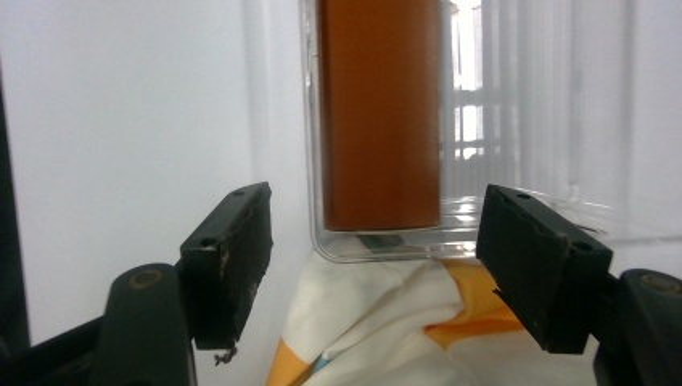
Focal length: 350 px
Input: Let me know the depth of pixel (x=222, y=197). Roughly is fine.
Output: Approximately 8 inches.
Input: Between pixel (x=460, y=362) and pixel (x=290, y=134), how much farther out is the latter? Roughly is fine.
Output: Approximately 2 inches.
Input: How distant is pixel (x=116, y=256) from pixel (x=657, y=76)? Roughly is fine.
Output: Approximately 13 inches.
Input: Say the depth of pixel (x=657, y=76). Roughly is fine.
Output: Approximately 8 inches.
